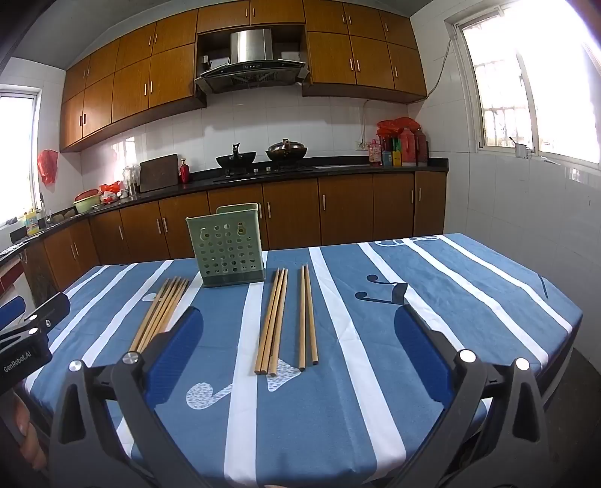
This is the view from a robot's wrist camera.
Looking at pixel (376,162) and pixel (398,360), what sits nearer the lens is pixel (398,360).
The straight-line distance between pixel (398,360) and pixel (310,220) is 4.7 feet.
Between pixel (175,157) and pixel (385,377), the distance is 7.2 feet.
